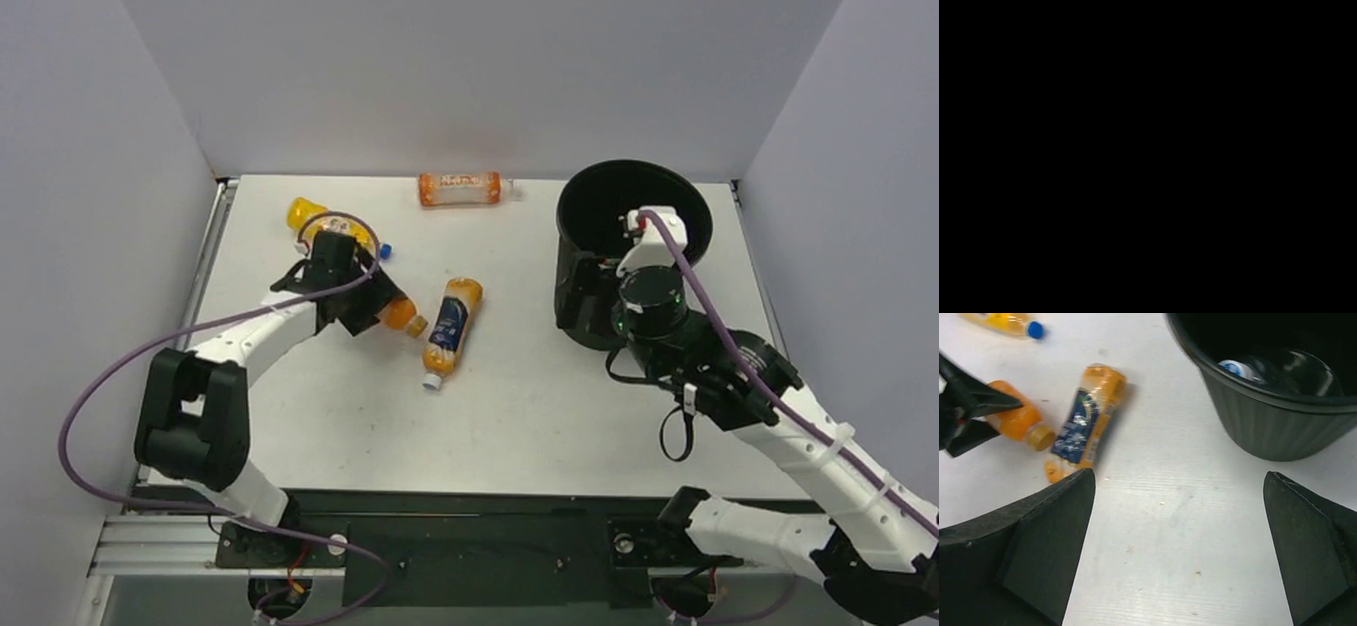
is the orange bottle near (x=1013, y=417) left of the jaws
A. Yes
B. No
A

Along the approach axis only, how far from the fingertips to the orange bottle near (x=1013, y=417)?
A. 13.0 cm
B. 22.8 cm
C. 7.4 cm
B

